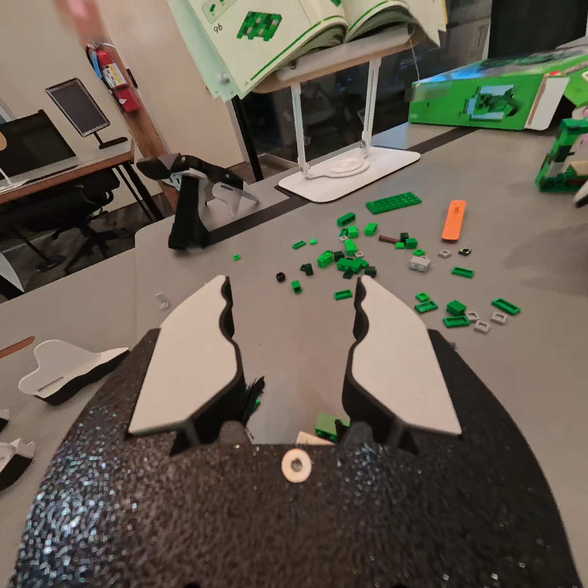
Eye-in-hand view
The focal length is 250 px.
> What's the spatial distance between pixel (74, 199) and pixel (123, 57) (feet)?
~7.9 ft
> What's the spatial distance between pixel (158, 42) and pixel (253, 232) (feet)?
~11.9 ft
> What's the spatial distance between pixel (374, 387) and pixel (409, 336) (feet)?
~0.1 ft
> What is the distance between the camera and pixel (374, 387) (feet)?
~0.2 ft
> What's the camera's distance to pixel (74, 199) (feet)?
~4.0 ft
> Determine whether pixel (32, 161) is located at a distance greater than 3 ft from the camera.
yep
> depth from camera for pixel (409, 336)
(Unit: feet)
~0.3 ft
> Seen from the camera, which is farther off, pixel (253, 232) or pixel (123, 57)?
pixel (123, 57)
